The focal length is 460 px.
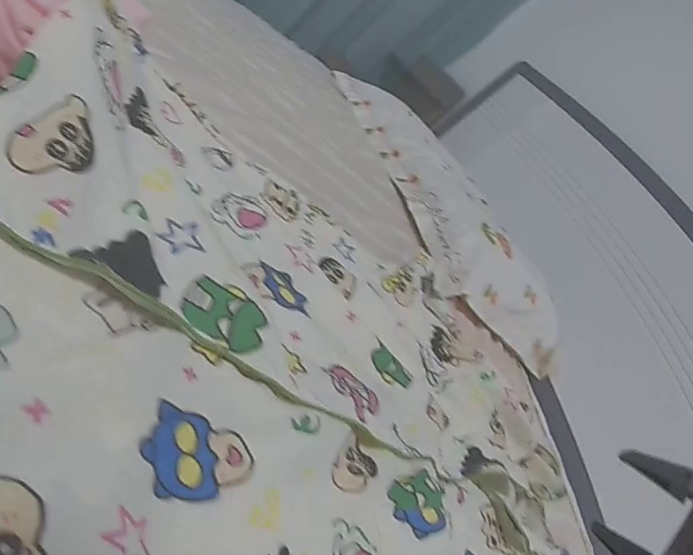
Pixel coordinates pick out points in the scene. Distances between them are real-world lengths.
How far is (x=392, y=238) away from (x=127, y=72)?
41.2 centimetres

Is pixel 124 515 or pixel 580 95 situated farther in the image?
pixel 580 95

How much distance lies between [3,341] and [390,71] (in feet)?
5.824

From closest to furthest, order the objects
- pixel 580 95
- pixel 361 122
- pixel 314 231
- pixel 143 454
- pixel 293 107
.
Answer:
pixel 143 454 < pixel 314 231 < pixel 293 107 < pixel 361 122 < pixel 580 95

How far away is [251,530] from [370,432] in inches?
4.80

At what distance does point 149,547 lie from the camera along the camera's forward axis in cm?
12.3

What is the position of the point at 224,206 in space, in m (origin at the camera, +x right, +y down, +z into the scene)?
(-0.082, -0.051, 0.313)

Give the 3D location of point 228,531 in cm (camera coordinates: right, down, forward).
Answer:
(-4.2, 9.8, 15.5)

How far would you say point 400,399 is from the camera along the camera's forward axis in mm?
346

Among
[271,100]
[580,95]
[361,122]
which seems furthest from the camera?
[580,95]

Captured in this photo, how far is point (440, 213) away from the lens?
74.9cm

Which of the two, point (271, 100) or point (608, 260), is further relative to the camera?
point (608, 260)

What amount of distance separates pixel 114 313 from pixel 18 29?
172mm

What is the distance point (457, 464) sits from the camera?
1.186ft

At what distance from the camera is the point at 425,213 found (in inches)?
29.87

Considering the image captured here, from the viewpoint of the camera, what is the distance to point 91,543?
0.351ft

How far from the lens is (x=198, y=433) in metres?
0.170

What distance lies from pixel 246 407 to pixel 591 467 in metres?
0.806

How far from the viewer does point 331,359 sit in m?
0.301

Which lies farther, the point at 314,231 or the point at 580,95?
the point at 580,95

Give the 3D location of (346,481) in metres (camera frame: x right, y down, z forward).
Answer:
(0.004, 0.111, 0.240)

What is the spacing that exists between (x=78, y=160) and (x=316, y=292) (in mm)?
190

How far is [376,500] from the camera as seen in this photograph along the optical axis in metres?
0.250
